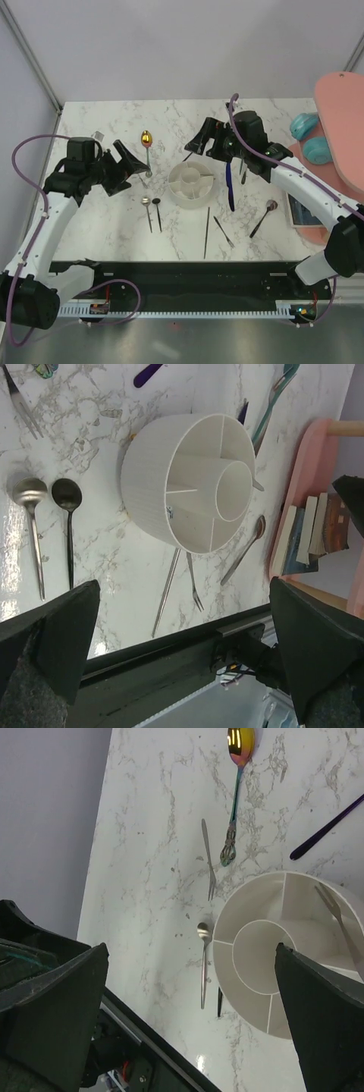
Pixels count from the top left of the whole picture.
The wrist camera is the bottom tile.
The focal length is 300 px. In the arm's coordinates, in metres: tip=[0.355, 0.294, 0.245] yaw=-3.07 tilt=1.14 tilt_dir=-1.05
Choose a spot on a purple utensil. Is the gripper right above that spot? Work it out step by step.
Purple utensil: at (321, 834)
Going straight down, the gripper lands at: (338, 944)
Offset right in the picture ~ -0.010 m
Offset up in the picture ~ 0.122 m
Picture right, in the arm's axes = (cos(yaw), sin(yaw)) = (cos(-3.07), sin(-3.07)) = (-0.997, -0.072)
Picture up, in the arm's axes = (-sin(yaw), cos(yaw)) = (0.072, -0.997)
Move = offset right * picture right + offset up * picture up = -0.010 * (-0.997, -0.072) + 0.122 * (0.072, -0.997) = (0.019, -0.121) m
Goal = tip + move = (0.355, 0.294) + (0.019, -0.121) = (0.374, 0.173) m
Distance to move = sqrt(0.019**2 + (-0.121)**2) = 0.122 m
Lined up (within 0.02 m)? 0.122 >= 0.02, so no
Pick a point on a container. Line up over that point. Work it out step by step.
Container: at (256, 955)
Going straight down, the gripper lands at: (338, 944)
Offset right in the picture ~ -0.040 m
Offset up in the picture ~ -0.008 m
Picture right, in the arm's axes = (cos(yaw), sin(yaw)) = (cos(-3.07), sin(-3.07)) = (-0.997, -0.072)
Picture up, in the arm's axes = (-sin(yaw), cos(yaw)) = (0.072, -0.997)
Move = offset right * picture right + offset up * picture up = -0.040 * (-0.997, -0.072) + (-0.008) * (0.072, -0.997) = (0.039, 0.011) m
Goal = tip + move = (0.355, 0.294) + (0.039, 0.011) = (0.394, 0.305) m
Distance to move = sqrt(0.039**2 + 0.011**2) = 0.041 m
Lined up already (within 0.02 m)? 0.041 >= 0.02, so no
